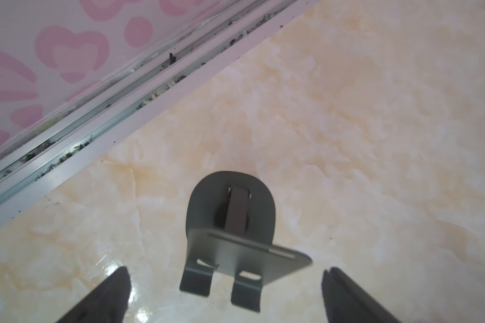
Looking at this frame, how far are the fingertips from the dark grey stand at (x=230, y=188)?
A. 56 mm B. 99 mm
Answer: B
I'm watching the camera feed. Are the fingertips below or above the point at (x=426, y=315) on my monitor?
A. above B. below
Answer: A
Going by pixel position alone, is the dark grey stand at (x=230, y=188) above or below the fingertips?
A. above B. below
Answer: A
